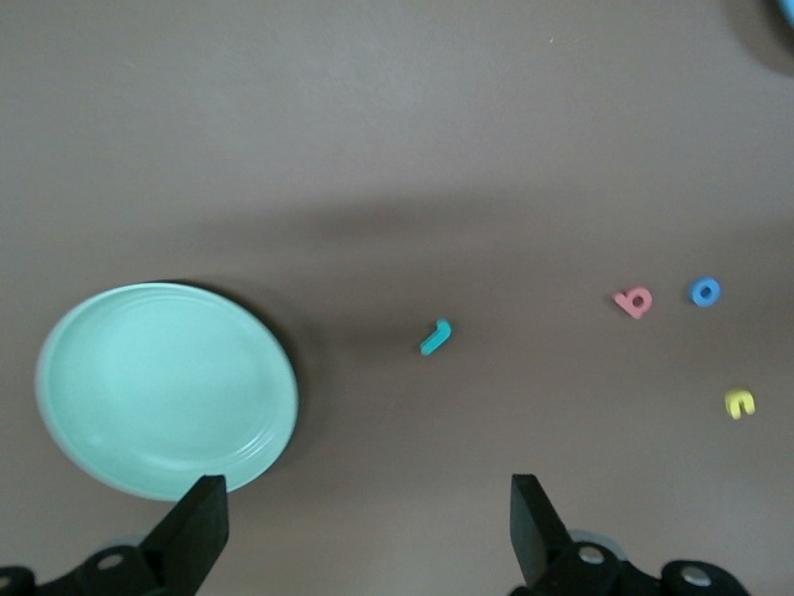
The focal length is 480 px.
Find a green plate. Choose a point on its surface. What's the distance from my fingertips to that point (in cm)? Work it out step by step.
Where the fingertips would meet: at (370, 485), depth ~ 16.4 cm
Green plate: at (166, 388), depth ~ 40.5 cm
Ahead = object depth - fingertip depth = 40.5 - 16.4 = 24.1 cm
Right of the fingertips ~ -18.8 cm
Down from the fingertips ~ 0.9 cm
Total distance = sqrt(ahead**2 + right**2 + down**2) = sqrt(24.1**2 + (-18.8)**2 + 0.9**2) = 30.6 cm
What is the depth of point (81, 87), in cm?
33.6
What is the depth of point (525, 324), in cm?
42.3
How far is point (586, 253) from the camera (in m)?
0.408
